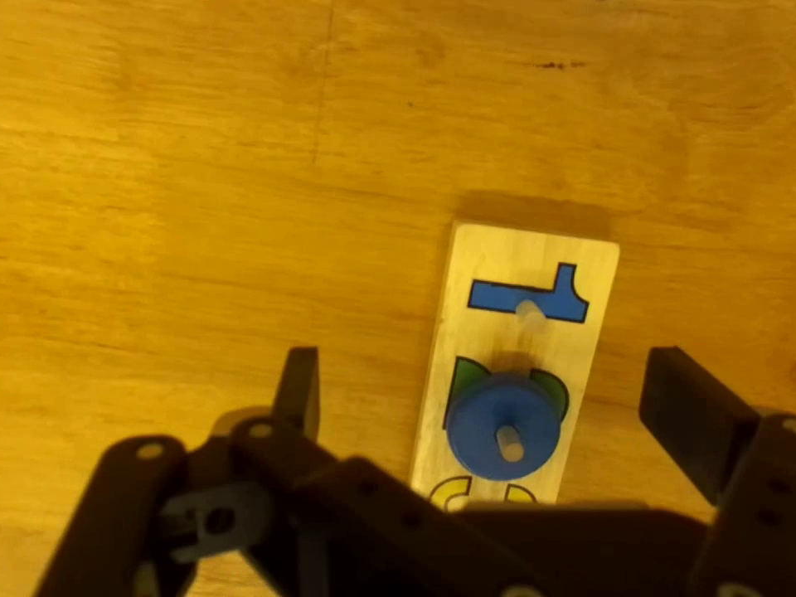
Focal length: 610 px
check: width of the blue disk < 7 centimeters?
Yes.
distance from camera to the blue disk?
21.2 centimeters.
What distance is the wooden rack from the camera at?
20.3 centimeters.
